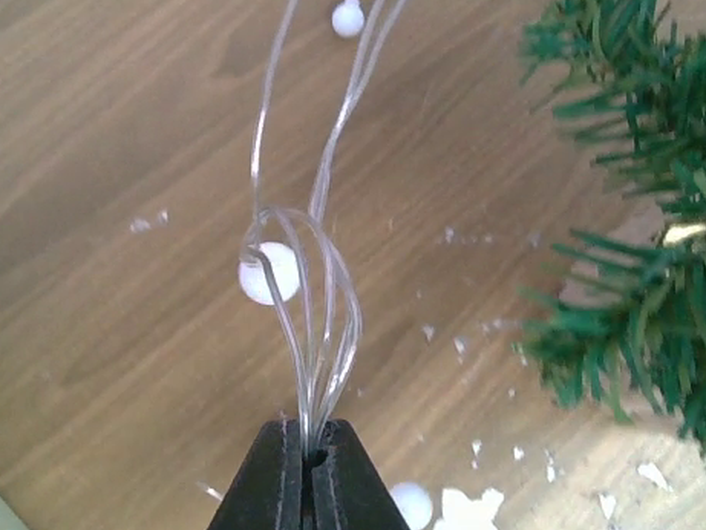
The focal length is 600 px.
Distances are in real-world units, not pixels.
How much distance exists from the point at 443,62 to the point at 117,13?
164 millimetres

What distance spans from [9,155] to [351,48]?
0.171m

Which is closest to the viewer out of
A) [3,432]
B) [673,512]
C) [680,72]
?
[680,72]

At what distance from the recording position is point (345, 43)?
29.4 centimetres

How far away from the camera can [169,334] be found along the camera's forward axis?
0.257 meters

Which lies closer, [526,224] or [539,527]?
[539,527]

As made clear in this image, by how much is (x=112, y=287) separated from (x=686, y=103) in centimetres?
22.3

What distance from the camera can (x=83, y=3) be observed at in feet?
0.929

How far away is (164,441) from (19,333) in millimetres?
79

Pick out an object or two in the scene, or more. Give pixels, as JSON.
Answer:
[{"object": "light string", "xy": [308, 314]}]

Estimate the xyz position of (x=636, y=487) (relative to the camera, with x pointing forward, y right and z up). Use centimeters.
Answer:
(26.7, 12.0, -9.5)

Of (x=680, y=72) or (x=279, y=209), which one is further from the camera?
(x=279, y=209)

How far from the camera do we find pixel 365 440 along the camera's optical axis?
10.18 inches

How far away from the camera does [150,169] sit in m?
0.271

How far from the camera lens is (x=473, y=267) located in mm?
278

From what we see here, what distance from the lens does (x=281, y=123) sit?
282 millimetres

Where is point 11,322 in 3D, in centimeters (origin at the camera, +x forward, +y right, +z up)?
(25.1, -14.9, -2.5)

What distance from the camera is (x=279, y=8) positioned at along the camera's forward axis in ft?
0.965
